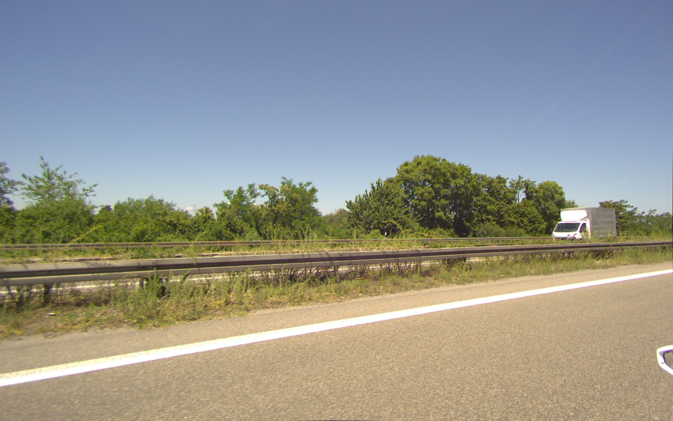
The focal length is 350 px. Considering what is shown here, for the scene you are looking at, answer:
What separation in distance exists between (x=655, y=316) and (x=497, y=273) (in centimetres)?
417

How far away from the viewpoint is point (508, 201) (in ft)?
187

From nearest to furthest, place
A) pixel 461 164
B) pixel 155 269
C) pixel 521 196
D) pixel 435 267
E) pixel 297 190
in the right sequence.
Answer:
1. pixel 155 269
2. pixel 435 267
3. pixel 297 190
4. pixel 461 164
5. pixel 521 196

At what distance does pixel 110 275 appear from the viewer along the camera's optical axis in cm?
567

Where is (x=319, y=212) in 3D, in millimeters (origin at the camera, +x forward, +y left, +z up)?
(37871, 2106, 121)

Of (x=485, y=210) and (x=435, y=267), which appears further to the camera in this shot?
(x=485, y=210)

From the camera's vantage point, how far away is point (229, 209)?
33754 mm

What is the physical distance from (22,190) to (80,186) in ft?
12.6

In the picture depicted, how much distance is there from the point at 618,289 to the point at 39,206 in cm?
3067

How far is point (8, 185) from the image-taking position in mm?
28846

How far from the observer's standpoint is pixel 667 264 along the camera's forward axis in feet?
40.9

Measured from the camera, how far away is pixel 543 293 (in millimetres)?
7065

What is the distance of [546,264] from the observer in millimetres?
11237

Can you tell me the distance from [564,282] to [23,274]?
10.8 m

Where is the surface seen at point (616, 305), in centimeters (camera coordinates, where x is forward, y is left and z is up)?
(619, -497, -159)

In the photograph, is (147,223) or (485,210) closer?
(147,223)

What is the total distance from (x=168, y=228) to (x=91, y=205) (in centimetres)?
578

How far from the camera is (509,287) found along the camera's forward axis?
7706 millimetres

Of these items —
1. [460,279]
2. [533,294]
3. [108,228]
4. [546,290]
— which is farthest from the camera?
[108,228]

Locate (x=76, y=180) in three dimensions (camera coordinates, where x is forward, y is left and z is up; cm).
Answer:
(2973, 2258, 268)

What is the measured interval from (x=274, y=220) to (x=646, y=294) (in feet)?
95.4

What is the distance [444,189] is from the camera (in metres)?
42.2

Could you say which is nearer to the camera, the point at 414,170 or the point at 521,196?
the point at 414,170
